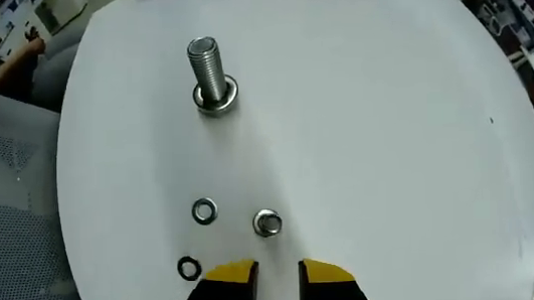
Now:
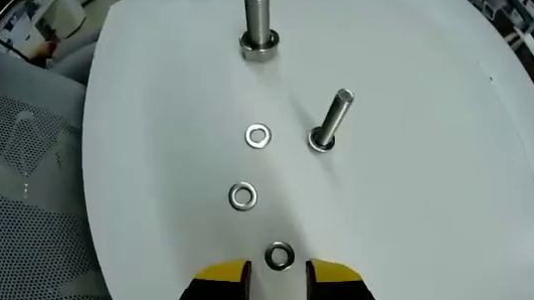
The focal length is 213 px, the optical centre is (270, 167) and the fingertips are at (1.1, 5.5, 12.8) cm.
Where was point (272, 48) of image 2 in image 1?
[227, 104]
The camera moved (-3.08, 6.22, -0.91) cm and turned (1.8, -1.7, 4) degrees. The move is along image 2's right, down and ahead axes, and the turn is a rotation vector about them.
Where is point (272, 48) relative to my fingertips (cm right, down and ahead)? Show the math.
Same point in image 1: (227, 104)
Lens distortion: too large to triangulate
Estimated depth: about 16.3 cm
Right of the camera: about 0.1 cm
Down from the camera: about -10.2 cm
From the fingertips = (right, down, depth) - fingertips = (0.1, -10.2, 16.3) - (1.1, 5.5, 12.8) = (-1.0, -15.7, 3.5) cm
Would the fingertips close on that exact spot? no
